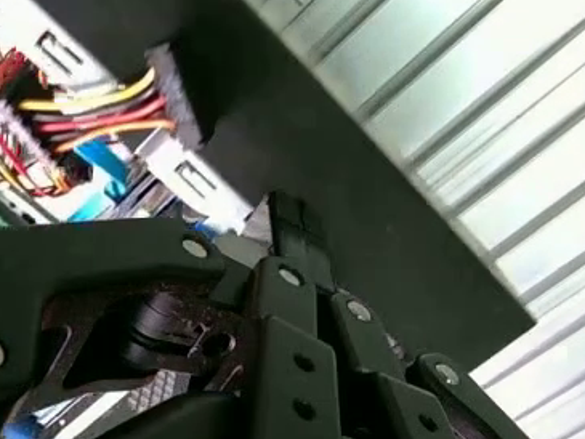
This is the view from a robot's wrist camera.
Distance of the spot at (294,266) from the lens? Tell me briefly.
Depth: 128 mm.

Let me know the depth of the spot at (492,124). Tell me briefly.
Roughly 357 mm.

Checking: how far is the spot at (96,181) from the spot at (379,302)? Tell me briefly.
About 203 mm apart.

How far does the camera sit from the spot at (96,181)? Answer in a sentence.
It's 338 mm away.

Give me the depth of the spot at (379,302). Answer in a sentence.
It's 190 mm away.

Depth estimate for the spot at (180,109), please. Tell me briefly.
Approximately 146 mm.

